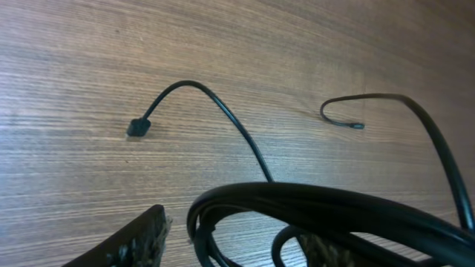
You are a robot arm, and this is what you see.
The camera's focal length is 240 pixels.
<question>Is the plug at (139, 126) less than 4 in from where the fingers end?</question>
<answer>no</answer>
